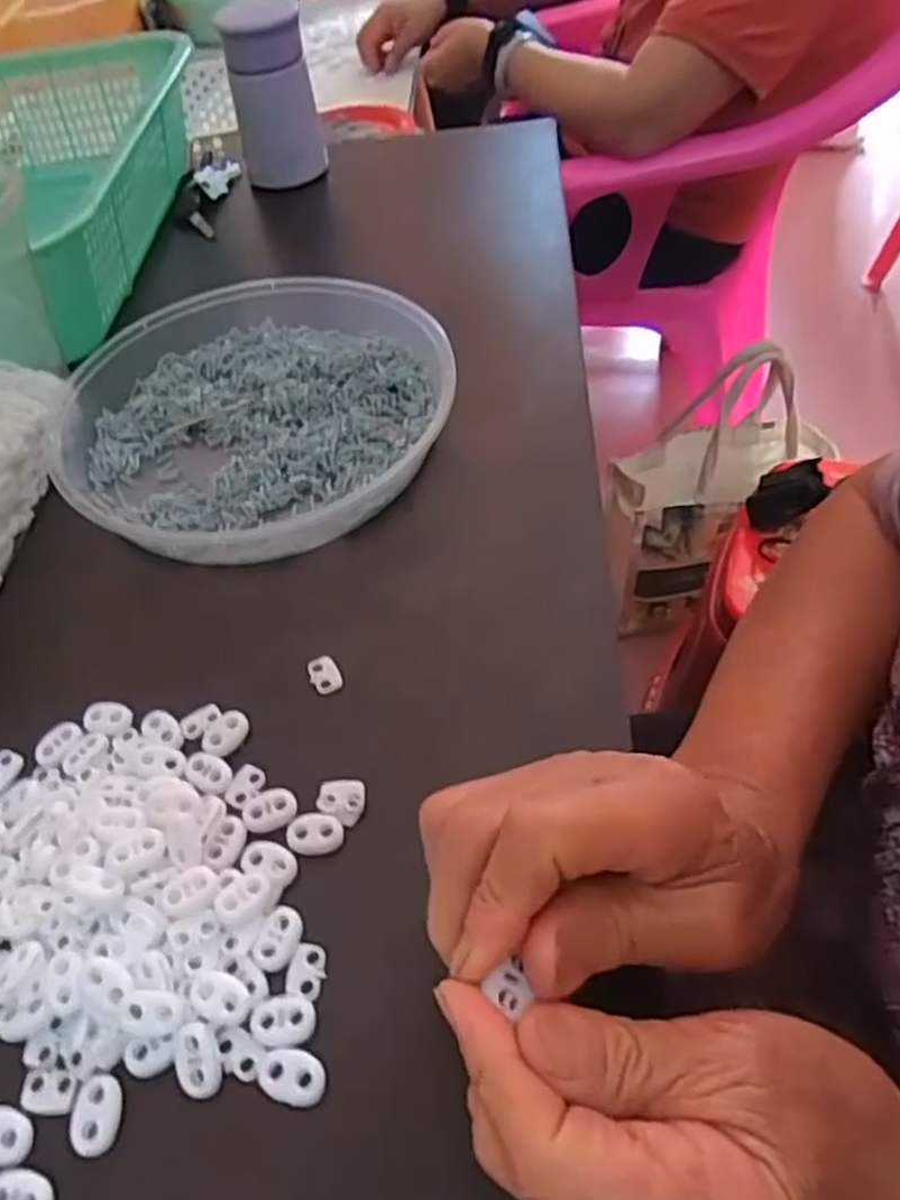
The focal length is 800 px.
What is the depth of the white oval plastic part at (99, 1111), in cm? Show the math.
Edges: (105, 1073), (86, 1158)
Real size ~ 2.9 cm
Apparent size = sqrt((105 - 86)**2 + (1158 - 1073)**2) = 87 px
Depth = focal length * real size / apparent size = 800 * 2.9 / 87 = 26.7 cm
